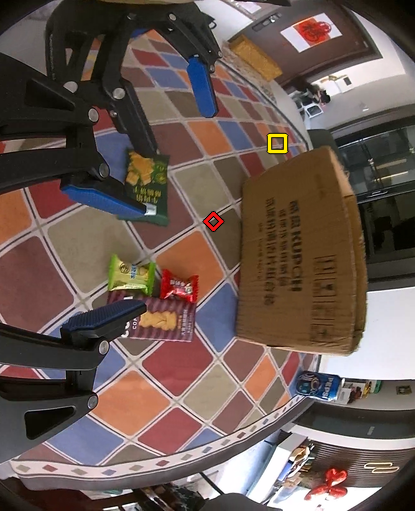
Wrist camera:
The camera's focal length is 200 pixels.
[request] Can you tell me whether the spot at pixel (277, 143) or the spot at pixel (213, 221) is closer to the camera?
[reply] spot at pixel (213, 221)
